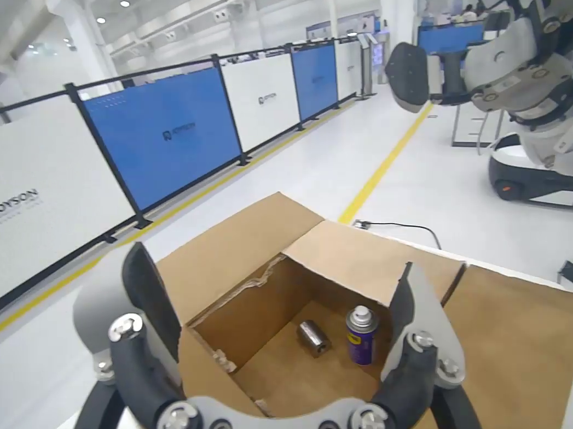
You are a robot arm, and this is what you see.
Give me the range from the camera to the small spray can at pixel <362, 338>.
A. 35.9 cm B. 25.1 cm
A
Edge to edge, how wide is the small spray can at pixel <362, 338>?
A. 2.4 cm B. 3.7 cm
B
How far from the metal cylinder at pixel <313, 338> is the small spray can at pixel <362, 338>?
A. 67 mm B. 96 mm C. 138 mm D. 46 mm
B
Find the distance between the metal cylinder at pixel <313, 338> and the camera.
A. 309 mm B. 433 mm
B
